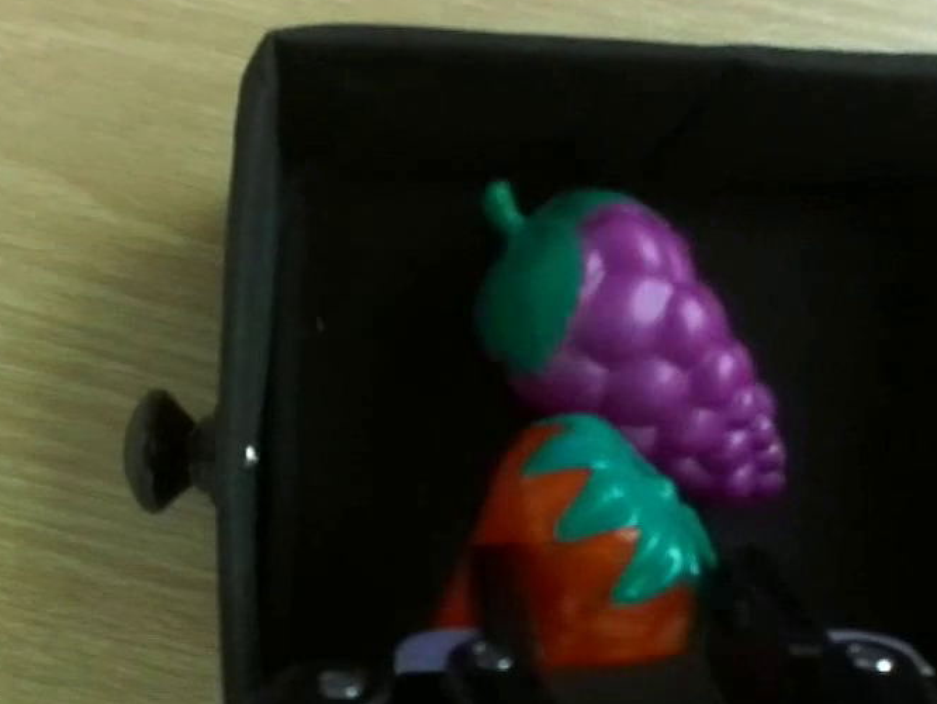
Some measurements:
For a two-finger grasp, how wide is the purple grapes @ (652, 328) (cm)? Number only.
4.0
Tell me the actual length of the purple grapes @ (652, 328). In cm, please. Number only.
6.5
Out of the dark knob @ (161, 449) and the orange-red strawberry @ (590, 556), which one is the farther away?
dark knob
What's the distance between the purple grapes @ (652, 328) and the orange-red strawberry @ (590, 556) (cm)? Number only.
4.6
